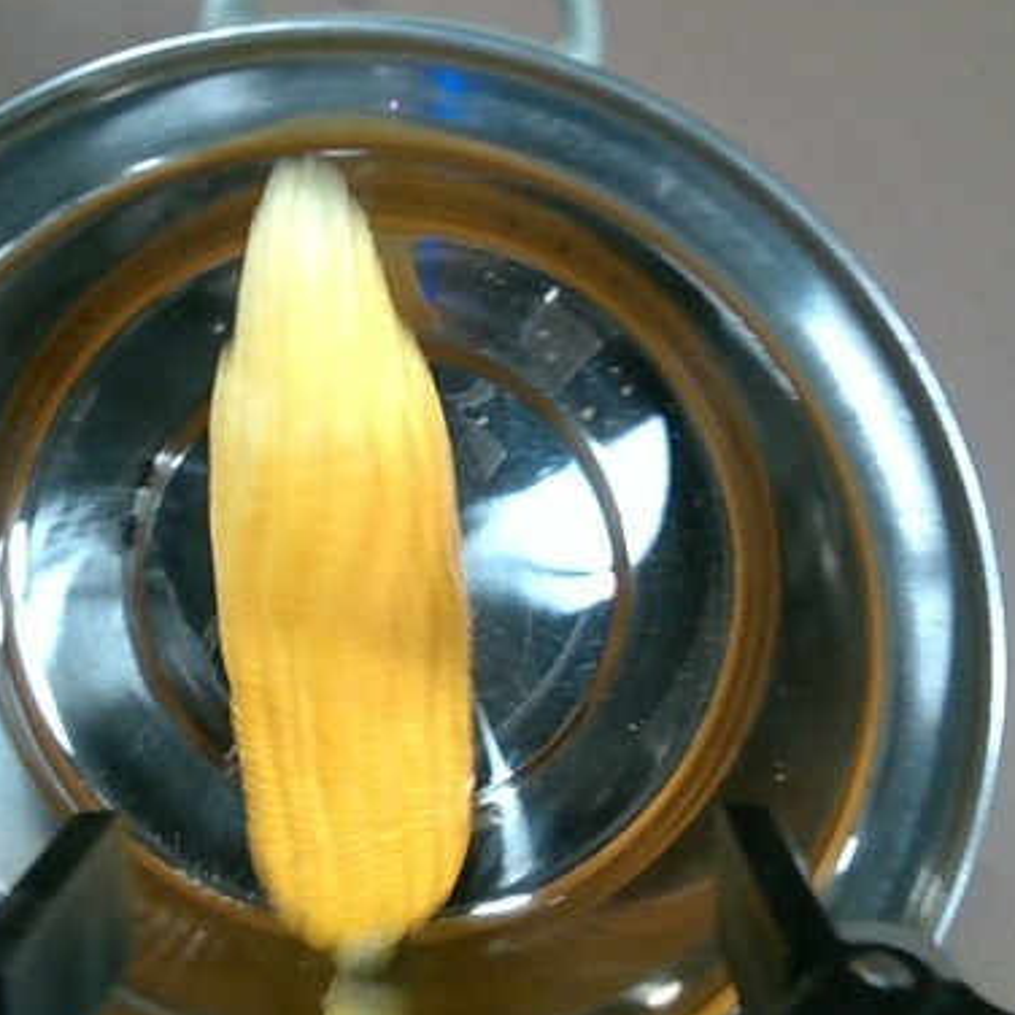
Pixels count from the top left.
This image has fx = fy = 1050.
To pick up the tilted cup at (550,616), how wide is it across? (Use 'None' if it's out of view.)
None

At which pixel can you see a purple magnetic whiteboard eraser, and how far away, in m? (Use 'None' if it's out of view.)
None

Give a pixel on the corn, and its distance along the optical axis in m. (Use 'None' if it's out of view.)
(344,606), 0.201 meters

